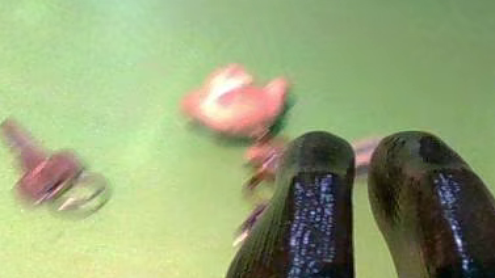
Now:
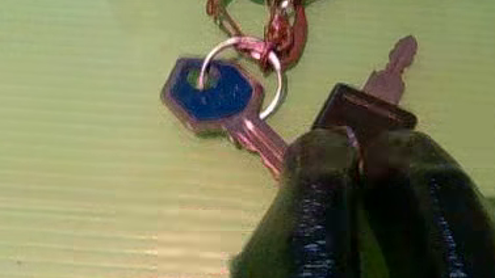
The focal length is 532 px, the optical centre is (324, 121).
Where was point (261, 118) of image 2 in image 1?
hidden
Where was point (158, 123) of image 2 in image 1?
[209, 250]
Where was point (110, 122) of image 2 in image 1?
[184, 245]
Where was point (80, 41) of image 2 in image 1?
[172, 197]
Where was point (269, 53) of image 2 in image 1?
hidden
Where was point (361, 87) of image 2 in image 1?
hidden
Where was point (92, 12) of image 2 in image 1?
[180, 180]
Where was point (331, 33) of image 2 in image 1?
hidden
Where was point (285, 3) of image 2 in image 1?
hidden
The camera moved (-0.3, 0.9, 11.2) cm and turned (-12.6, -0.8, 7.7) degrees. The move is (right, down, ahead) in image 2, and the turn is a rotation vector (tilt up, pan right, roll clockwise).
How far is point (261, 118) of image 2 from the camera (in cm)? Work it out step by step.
Match in image 1: hidden, so can't triangulate
Depth by eye ≈ 11.8 cm
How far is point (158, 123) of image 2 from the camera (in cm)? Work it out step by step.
Match in image 1: (209, 250)
Lens distortion: small
Corrected for the turn = (209, 250) rotated by (12.6, 0.8, -7.7) degrees = (230, 144)
Disparity in x = 230 - 158 = 72 px
Pixels from centre = 230 - 324 = -94 px
Depth = (focal length * move right - pixels from centre * move ahead) / disparity = (532 * (-0.3) - (-94) * 11.2) / 72 = (-159.6 - (-1052.8)) / 72 = 893.2 / 72 = 12.4 cm
